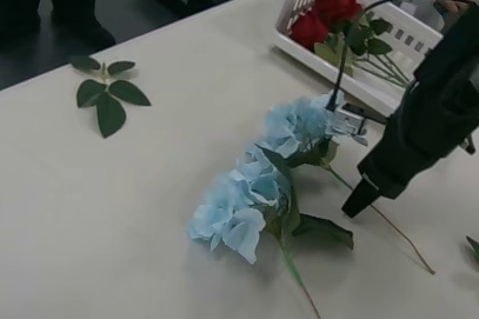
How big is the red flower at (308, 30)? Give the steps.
Real span: about 6.2 cm
Opposite edges: (295, 40), (321, 21)
Apparent span = sqrt((321 - 295)^2 + (40 - 21)^2) = 32 px
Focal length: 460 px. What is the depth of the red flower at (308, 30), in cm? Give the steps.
Depth = focal length * real span / apparent span = 460 * 6.2 / 32 = 89.1 cm
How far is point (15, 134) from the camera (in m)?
0.512
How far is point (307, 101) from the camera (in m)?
0.632
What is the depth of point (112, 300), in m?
0.428
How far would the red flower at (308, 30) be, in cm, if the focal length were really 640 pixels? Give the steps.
Depth = focal length * real span / apparent span = 640 * 6.2 / 32 = 124.0 cm
